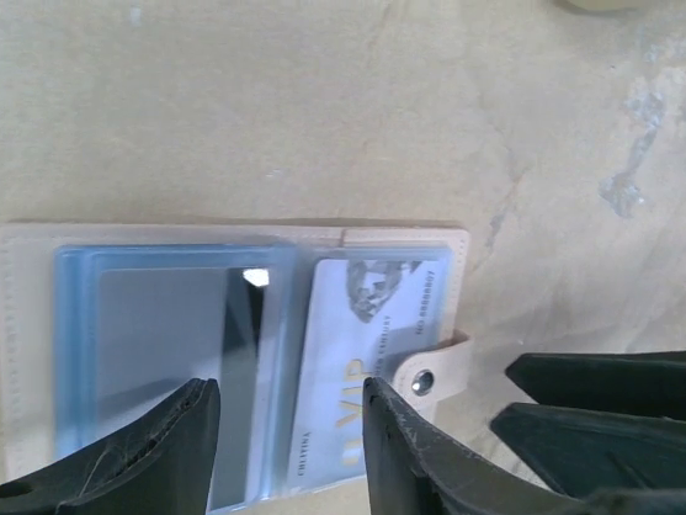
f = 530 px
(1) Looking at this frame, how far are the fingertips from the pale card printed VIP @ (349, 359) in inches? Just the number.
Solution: 1.7
